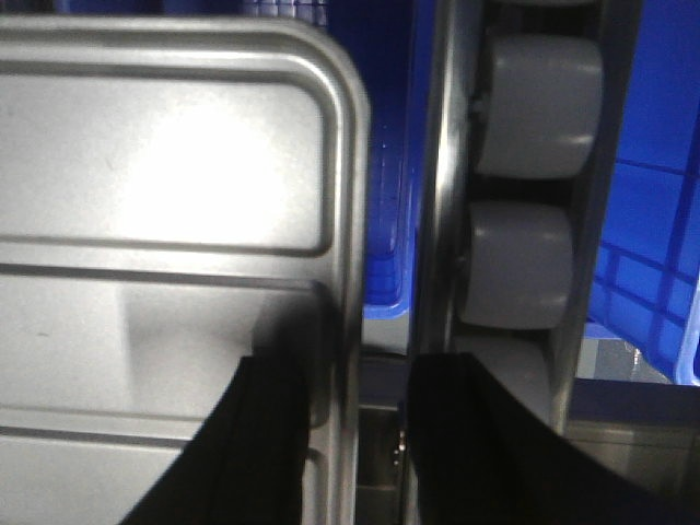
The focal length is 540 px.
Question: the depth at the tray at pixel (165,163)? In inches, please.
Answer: 4.2 in

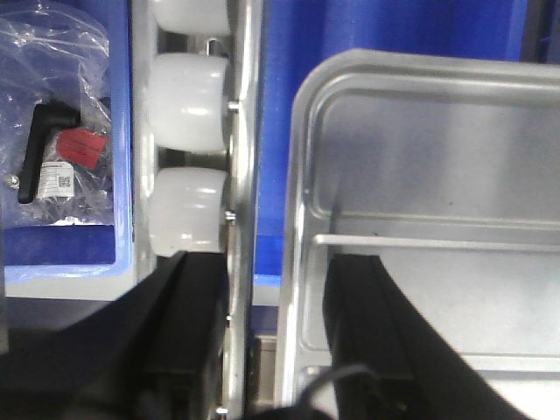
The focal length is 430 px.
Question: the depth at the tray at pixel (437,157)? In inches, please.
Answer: 4.8 in

